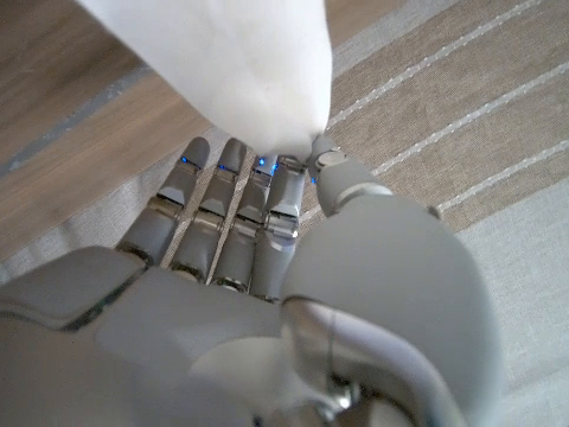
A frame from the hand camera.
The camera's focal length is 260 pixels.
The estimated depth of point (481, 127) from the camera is 48 centimeters.
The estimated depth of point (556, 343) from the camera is 55 centimeters.
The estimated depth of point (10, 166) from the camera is 20 centimeters.
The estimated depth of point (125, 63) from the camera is 17 centimeters.
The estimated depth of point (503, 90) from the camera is 47 centimeters.
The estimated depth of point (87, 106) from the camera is 19 centimeters.
